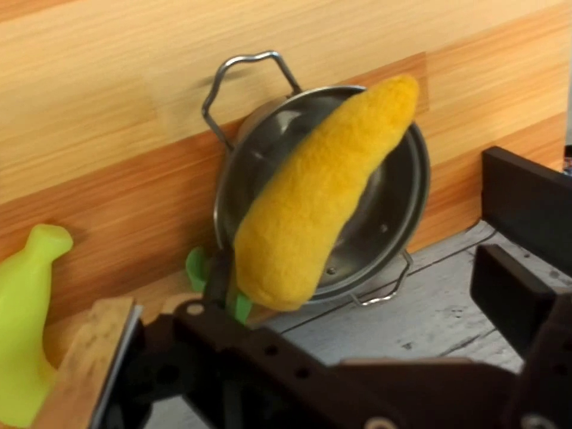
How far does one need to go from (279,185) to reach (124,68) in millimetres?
76

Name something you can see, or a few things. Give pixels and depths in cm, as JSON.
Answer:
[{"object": "silver pot", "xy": [423, 173], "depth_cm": 20.5}, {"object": "carrot plush toy", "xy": [317, 196], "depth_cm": 15.9}]

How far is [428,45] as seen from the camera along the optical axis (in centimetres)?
20.9

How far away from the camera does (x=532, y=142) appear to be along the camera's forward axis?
0.254 meters

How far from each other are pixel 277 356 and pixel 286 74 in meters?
0.129

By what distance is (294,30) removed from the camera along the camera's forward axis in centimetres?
18.6

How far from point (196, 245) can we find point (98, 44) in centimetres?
9.6

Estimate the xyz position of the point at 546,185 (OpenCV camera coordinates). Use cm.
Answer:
(12.4, -1.4, 20.9)

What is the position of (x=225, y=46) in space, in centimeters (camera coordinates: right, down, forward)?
(-2.5, -6.9, 17.9)

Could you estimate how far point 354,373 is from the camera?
9.4 centimetres

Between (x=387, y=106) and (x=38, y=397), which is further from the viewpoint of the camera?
(x=38, y=397)

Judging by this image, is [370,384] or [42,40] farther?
[42,40]

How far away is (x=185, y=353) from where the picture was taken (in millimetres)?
111

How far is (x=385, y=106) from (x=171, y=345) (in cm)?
11.0

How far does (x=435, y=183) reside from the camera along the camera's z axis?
24.4 cm

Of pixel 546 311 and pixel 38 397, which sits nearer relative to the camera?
pixel 546 311

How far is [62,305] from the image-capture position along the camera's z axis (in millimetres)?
202

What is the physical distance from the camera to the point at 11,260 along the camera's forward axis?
173mm
